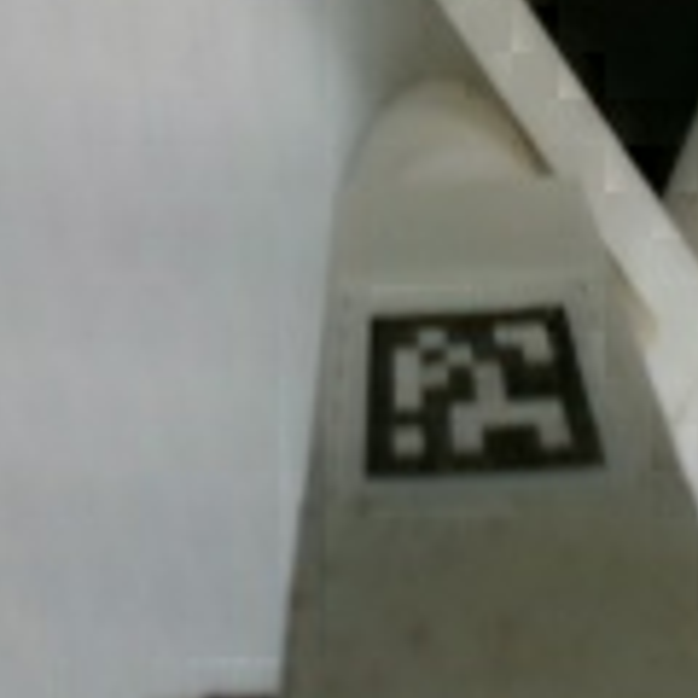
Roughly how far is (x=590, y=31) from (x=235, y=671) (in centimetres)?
8.0

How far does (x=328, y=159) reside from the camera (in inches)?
5.38

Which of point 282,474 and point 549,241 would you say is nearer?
point 549,241

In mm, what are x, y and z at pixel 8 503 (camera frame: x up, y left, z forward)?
(-14, 54, 152)

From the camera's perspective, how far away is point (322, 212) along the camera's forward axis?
0.140m

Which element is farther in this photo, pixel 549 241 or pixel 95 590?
pixel 95 590

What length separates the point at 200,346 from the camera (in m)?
0.147

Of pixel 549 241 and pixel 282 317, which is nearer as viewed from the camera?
pixel 549 241

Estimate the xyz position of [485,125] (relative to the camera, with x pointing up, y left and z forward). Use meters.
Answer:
(0.017, -0.018, 0.122)

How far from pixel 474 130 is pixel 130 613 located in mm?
72

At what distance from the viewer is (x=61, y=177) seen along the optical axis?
0.144 meters

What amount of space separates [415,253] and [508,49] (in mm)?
21

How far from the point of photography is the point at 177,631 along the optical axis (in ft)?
0.492

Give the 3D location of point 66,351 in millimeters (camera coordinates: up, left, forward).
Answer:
(0, 44, 149)

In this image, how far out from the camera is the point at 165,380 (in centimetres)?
14.9

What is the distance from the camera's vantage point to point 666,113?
14.1 cm

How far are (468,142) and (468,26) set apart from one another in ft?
0.034

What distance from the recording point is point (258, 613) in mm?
149

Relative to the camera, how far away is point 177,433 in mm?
149
